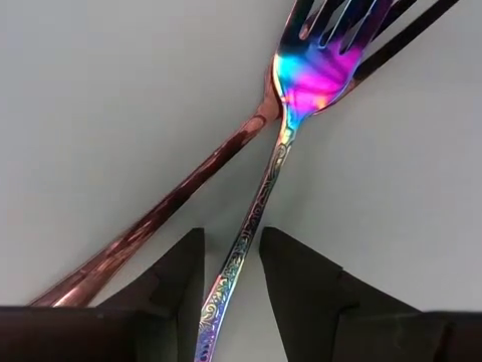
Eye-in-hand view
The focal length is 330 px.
In the tool frame, the up-or-down offset from the tool line to the iridescent fork @ (x=305, y=74) is 5 cm up.
The side of the gripper that the iridescent fork @ (x=305, y=74) is on is the right.
